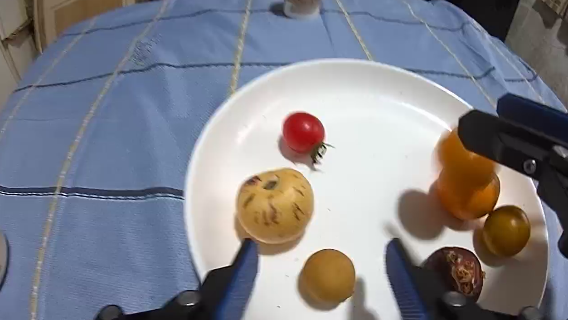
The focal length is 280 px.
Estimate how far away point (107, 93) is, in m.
0.225
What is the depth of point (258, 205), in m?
0.131
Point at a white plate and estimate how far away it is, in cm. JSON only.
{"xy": [384, 117], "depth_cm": 23.5}
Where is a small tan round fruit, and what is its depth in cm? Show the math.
Pixel: (275, 201)
Edge pixels: (236, 206), (313, 206)
Size in the image = 313 − 236 = 77 px
True size ≈ 3.9 cm
Depth = focal length × true size / size in the image = 280 × 3.9 / 77 = 14.2 cm
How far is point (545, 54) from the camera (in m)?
1.059
